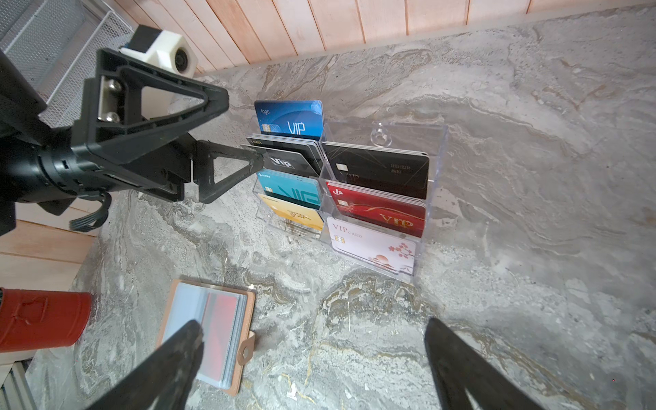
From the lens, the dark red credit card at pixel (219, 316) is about 11.6in away.
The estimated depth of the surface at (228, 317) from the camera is 11.4in.
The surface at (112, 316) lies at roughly 16.2in from the camera.
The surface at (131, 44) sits 8.2in from the camera.
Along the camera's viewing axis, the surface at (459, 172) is 9.5in out.
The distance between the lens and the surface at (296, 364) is 9.7in.
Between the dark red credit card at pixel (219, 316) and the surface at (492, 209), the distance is 12.9in.
